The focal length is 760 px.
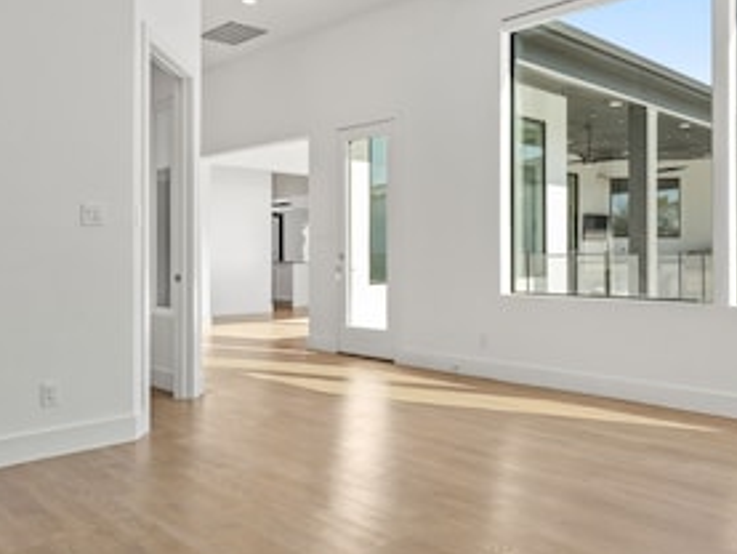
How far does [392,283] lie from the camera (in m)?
7.42

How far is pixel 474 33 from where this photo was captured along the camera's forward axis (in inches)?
258

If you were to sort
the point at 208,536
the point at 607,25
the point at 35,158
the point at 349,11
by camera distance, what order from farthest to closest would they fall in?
1. the point at 349,11
2. the point at 607,25
3. the point at 35,158
4. the point at 208,536

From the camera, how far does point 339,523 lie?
3040 mm

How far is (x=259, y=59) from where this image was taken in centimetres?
910

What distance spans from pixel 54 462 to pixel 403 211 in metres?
4.13

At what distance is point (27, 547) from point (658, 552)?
7.51 ft

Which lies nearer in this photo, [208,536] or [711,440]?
[208,536]

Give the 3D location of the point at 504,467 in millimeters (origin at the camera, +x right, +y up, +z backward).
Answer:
(693, -956, -3785)

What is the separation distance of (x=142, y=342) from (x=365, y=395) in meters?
1.82

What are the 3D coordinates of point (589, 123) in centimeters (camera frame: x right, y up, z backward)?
(182, 125, -606)

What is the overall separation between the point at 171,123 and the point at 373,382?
8.48ft

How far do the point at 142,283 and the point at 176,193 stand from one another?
1.15 m

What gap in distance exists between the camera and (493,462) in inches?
153

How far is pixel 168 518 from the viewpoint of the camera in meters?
3.14

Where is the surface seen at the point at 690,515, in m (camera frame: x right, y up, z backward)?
(1.33, -0.98, -3.05)

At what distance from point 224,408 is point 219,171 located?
23.7ft

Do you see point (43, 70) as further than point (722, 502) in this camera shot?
Yes

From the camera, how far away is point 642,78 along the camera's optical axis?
5589 millimetres

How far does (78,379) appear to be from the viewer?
423 centimetres

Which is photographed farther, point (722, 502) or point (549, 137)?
point (549, 137)

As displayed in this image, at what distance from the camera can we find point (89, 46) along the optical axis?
4.21 meters

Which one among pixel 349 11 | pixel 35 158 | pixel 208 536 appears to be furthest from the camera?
pixel 349 11
